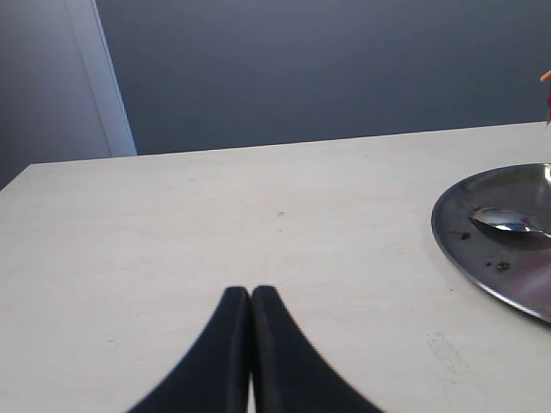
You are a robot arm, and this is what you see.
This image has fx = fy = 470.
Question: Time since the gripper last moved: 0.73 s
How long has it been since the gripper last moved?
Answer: It has been 0.73 s since the gripper last moved.

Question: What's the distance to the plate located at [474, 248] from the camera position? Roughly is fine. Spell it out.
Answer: forty-three centimetres

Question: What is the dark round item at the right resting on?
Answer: A light wooden-looking table

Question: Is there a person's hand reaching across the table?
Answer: No, none is visible

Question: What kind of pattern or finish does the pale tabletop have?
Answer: Faint wood grain

